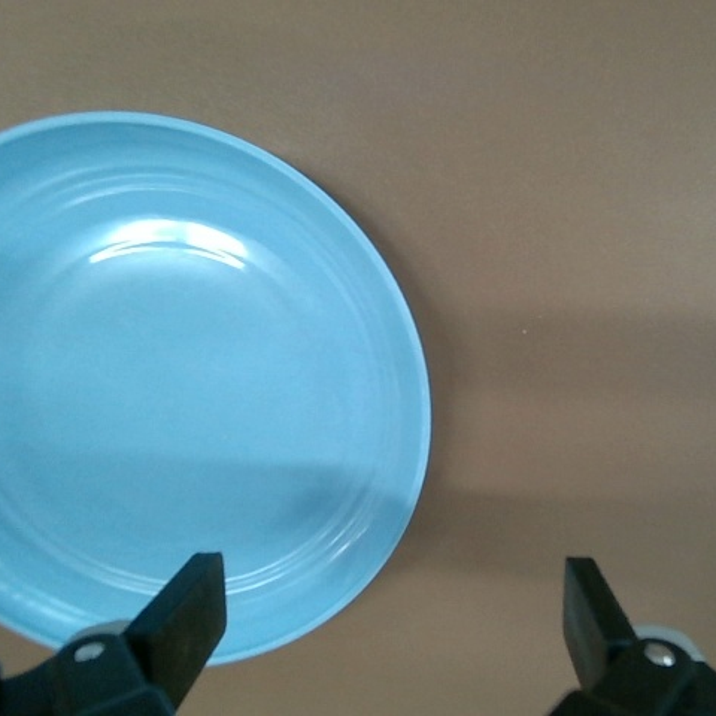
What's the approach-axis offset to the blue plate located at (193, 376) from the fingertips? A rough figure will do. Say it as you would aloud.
Six centimetres.
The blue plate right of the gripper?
No.
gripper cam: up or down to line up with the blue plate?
Up.
